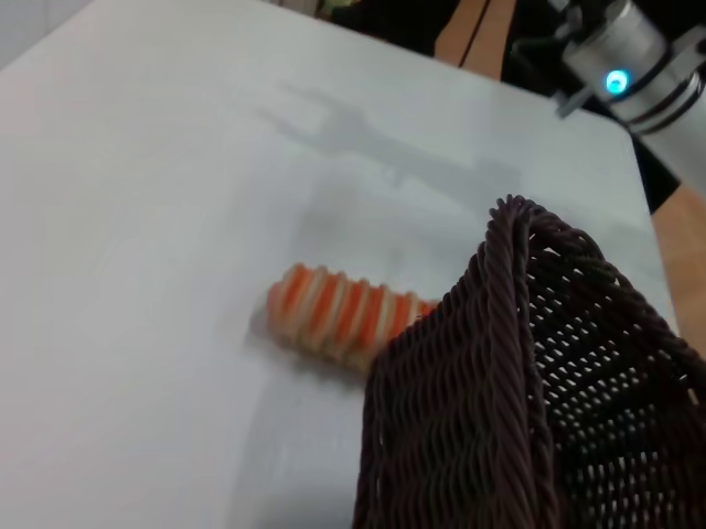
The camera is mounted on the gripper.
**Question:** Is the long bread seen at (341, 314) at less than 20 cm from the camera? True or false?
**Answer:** false

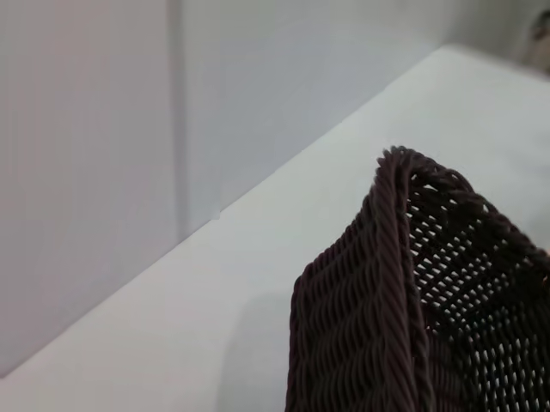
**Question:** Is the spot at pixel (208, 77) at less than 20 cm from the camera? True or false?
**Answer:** false

